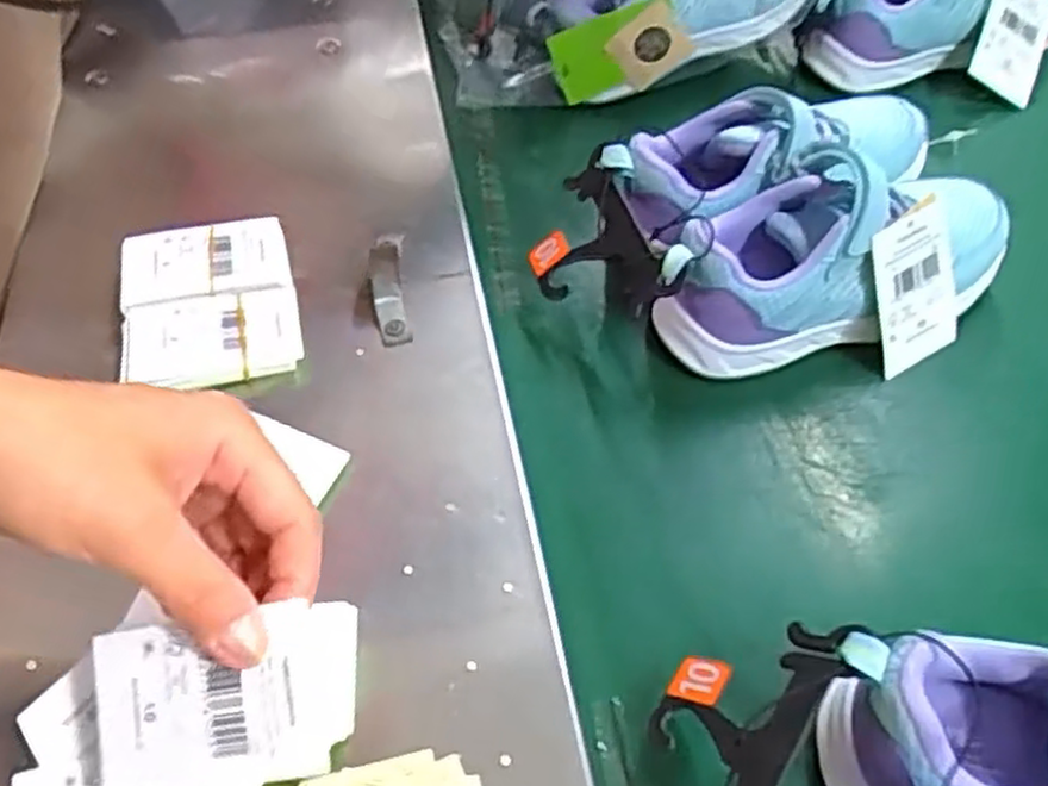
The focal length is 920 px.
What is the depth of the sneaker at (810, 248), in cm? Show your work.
Opposite edges: (652, 319), (1005, 204)
Actual size parallel to the image plane ~ 18.4 cm
Apparent size = sqrt((1005 - 652)**2 + (319 - 204)**2) = 371 px
Distance = focal length * actual size / apparent size = 920 * 18.4 / 371 = 45.6 cm
